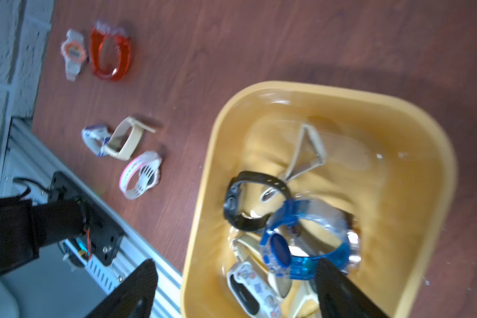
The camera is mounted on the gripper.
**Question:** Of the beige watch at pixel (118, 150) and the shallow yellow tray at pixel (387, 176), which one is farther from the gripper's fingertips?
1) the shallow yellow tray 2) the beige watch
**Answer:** 2

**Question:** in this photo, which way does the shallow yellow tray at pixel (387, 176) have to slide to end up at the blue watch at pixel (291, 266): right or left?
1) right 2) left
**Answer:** 2

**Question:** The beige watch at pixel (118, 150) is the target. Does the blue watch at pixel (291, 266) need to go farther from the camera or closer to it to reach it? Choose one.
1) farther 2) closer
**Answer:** 1

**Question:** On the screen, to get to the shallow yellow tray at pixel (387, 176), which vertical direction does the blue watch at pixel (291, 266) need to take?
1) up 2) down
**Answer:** 1

